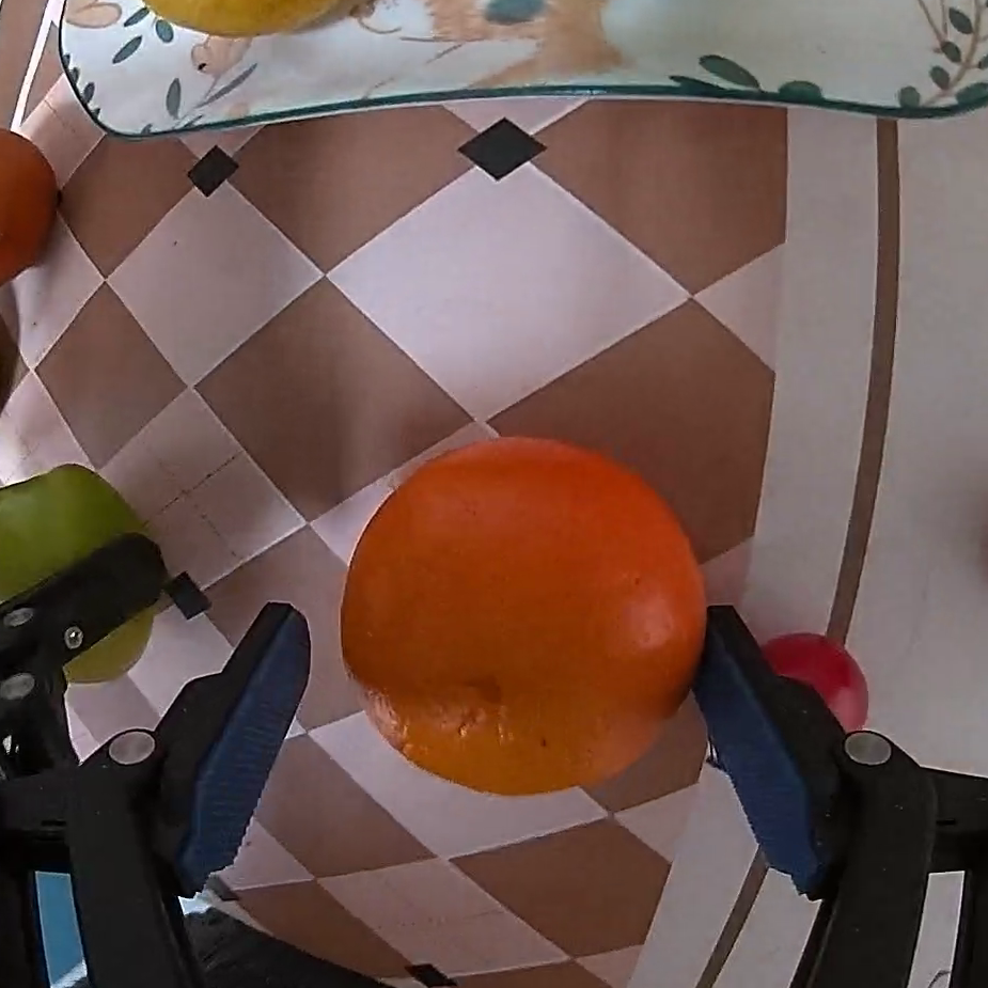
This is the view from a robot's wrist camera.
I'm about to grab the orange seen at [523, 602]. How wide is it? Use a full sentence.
A grasp on the orange seen at [523, 602] requires a jaw opening of about 6.0 cm.
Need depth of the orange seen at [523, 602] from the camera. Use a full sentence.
The orange seen at [523, 602] appears at a camera distance of 9.5 cm.
